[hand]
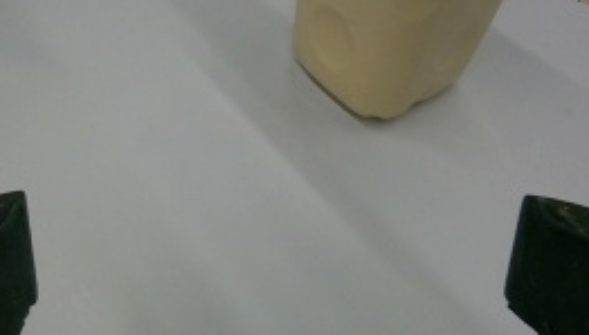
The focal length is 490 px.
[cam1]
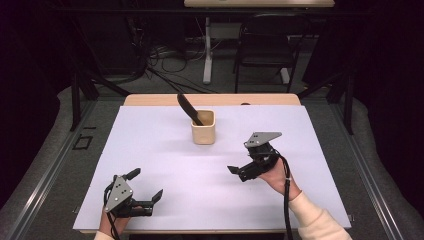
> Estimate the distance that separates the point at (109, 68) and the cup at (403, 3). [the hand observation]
Measured in 3D, the distance from the point at (109, 68) to the cup at (403, 3) is 17.6 cm.
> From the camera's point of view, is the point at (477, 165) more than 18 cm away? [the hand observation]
yep
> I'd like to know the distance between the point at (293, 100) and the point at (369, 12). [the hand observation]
The actual distance between the point at (293, 100) and the point at (369, 12) is close to 7.5 cm.
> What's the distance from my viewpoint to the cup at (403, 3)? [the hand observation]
The estimated depth of the cup at (403, 3) from the camera is 21.3 cm.
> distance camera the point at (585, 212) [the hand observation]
Relative to the camera, the point at (585, 212) sits at a depth of 8.7 cm.
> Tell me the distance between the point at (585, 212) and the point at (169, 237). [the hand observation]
Going straight from the point at (585, 212) to the point at (169, 237) covers 17.9 cm.
